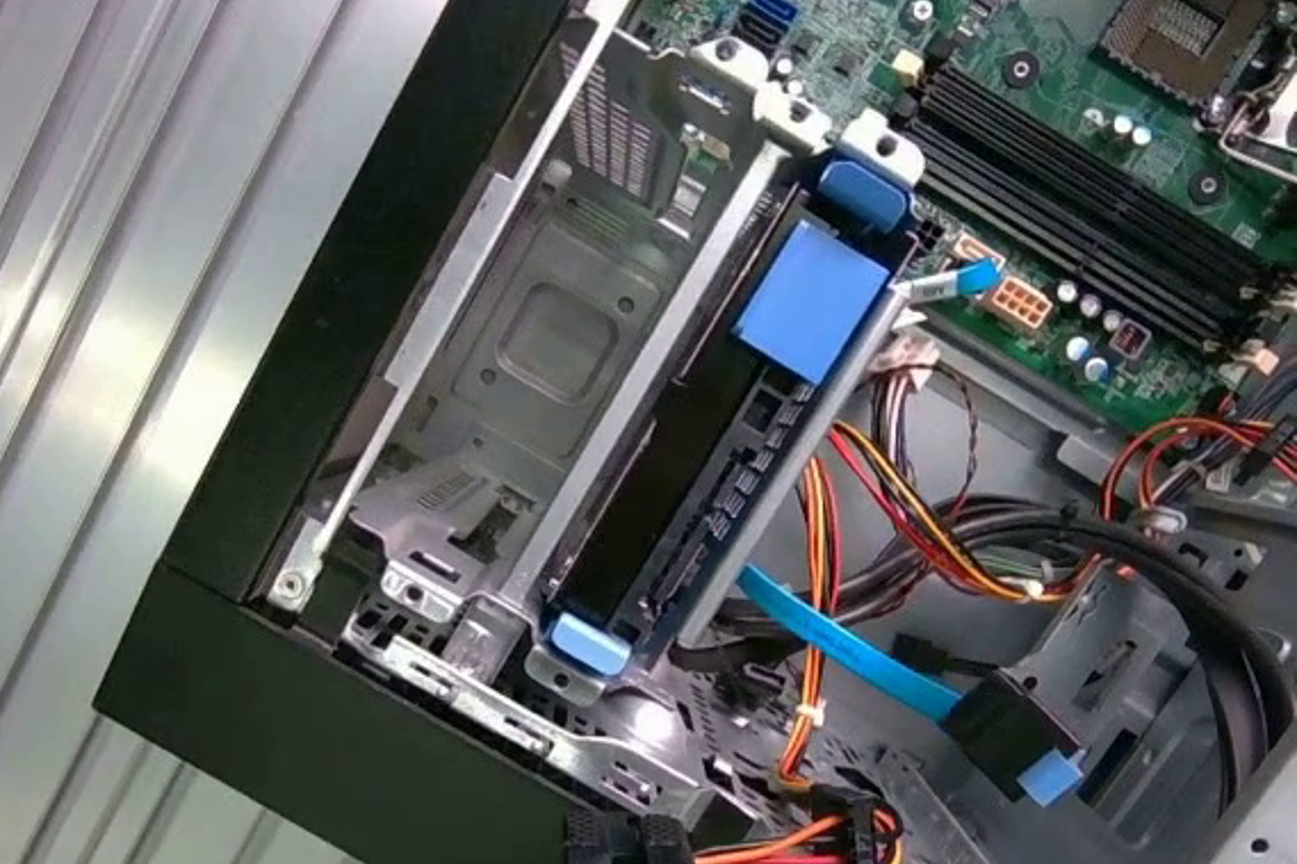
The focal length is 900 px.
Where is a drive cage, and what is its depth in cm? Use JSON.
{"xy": [525, 336], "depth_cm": 33.5}
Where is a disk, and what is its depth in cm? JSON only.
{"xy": [716, 461], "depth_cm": 18.8}
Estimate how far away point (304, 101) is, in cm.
33.2
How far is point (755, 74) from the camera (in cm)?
17.2
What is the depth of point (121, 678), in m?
0.180
